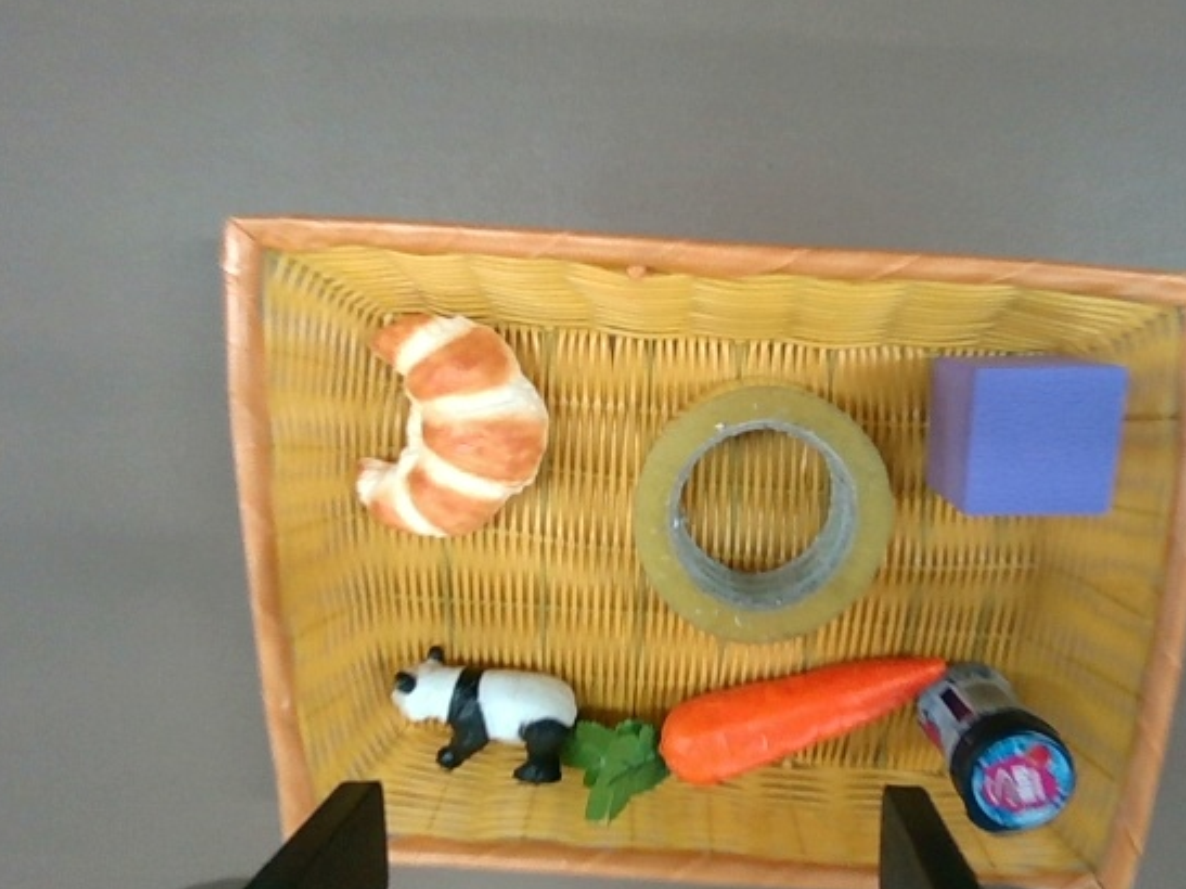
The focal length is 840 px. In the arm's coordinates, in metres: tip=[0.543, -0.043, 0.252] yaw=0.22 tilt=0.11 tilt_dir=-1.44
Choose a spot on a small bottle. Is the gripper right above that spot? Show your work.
Small bottle: at (1009, 762)
Where the gripper would land: (666, 565)
Gap right in the picture: about 0.142 m
Gap up in the picture: about -0.080 m
Picture right, in the arm's axes = (cos(yaw), sin(yaw)) = (cos(0.22), sin(0.22)) = (0.976, 0.218)
Picture up, in the arm's axes = (-sin(yaw), cos(yaw)) = (-0.218, 0.976)
Move = gap right * picture right + gap up * picture up = 0.142 * (0.976, 0.218) + (-0.080) * (-0.218, 0.976) = (0.156, -0.047) m
Target = tip + move = (0.543, -0.043) + (0.156, -0.047) = (0.699, -0.090) m
Distance to move = sqrt(0.156^2 + (-0.047)^2) = 0.163 m
Lined up (within 0.02 m)? 0.163 >= 0.02, so no
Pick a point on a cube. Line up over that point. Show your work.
Cube: at (1022, 426)
Where the gripper would land: (666, 565)
Gap right in the picture: about 0.145 m
Gap up in the picture: about 0.059 m
Picture right, in the arm's axes = (cos(yaw), sin(yaw)) = (cos(0.22), sin(0.22)) = (0.976, 0.218)
Picture up, in the arm's axes = (-sin(yaw), cos(yaw)) = (-0.218, 0.976)
Move = gap right * picture right + gap up * picture up = 0.145 * (0.976, 0.218) + 0.059 * (-0.218, 0.976) = (0.129, 0.089) m
Target = tip + move = (0.543, -0.043) + (0.129, 0.089) = (0.672, 0.046) m
Distance to move = sqrt(0.129^2 + 0.089^2) = 0.157 m
Already lined up (within 0.02 m)? 0.157 >= 0.02, so no
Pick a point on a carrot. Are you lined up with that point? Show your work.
Carrot: at (725, 733)
Where the gripper would land: (666, 565)
Gap right in the picture: about 0.025 m
Gap up in the picture: about -0.089 m
Picture right, in the arm's axes = (cos(yaw), sin(yaw)) = (cos(0.22), sin(0.22)) = (0.976, 0.218)
Picture up, in the arm's axes = (-sin(yaw), cos(yaw)) = (-0.218, 0.976)
Move = gap right * picture right + gap up * picture up = 0.025 * (0.976, 0.218) + (-0.089) * (-0.218, 0.976) = (0.044, -0.081) m
Target = tip + move = (0.543, -0.043) + (0.044, -0.081) = (0.587, -0.124) m
Distance to move = sqrt(0.044^2 + (-0.081)^2) = 0.092 m
Lined up (within 0.02 m)? 0.092 >= 0.02, so no
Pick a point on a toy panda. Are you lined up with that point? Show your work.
Toy panda: at (488, 703)
Where the gripper would land: (666, 565)
Gap right in the picture: about -0.087 m
Gap up in the picture: about -0.072 m
Picture right, in the arm's axes = (cos(yaw), sin(yaw)) = (cos(0.22), sin(0.22)) = (0.976, 0.218)
Picture up, in the arm's axes = (-sin(yaw), cos(yaw)) = (-0.218, 0.976)
Move = gap right * picture right + gap up * picture up = -0.087 * (0.976, 0.218) + (-0.072) * (-0.218, 0.976) = (-0.069, -0.089) m
Target = tip + move = (0.543, -0.043) + (-0.069, -0.089) = (0.474, -0.132) m
Distance to move = sqrt((-0.069)^2 + (-0.089)^2) = 0.113 m
Lined up (within 0.02 m)? 0.113 >= 0.02, so no
